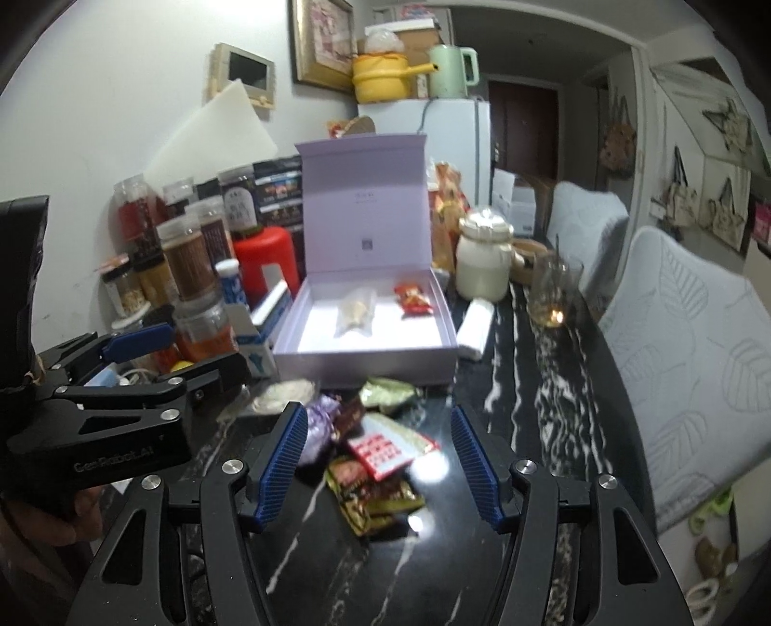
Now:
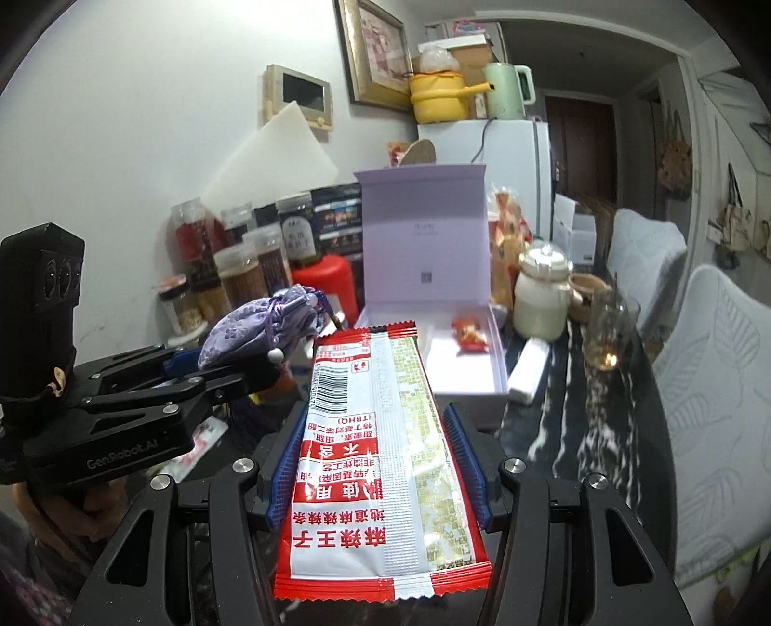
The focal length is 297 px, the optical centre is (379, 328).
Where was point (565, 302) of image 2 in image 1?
[507, 263]
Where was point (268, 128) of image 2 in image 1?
[212, 106]
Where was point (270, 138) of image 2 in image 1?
[213, 115]
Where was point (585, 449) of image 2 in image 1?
[541, 399]
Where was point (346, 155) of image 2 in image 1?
[286, 133]
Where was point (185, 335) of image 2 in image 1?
[129, 318]
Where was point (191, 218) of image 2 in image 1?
[133, 196]
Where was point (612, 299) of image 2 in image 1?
[555, 260]
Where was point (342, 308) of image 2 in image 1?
[284, 278]
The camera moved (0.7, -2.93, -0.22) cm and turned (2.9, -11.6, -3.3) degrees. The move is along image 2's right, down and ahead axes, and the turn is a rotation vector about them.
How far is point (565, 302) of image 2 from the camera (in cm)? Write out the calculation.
In image 1: (507, 263)
Lens distortion: too large to triangulate
Depth ≈ 40.3 cm
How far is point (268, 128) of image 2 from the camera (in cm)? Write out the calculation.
In image 1: (212, 106)
Lens distortion: too large to triangulate
Depth ≈ 49.0 cm
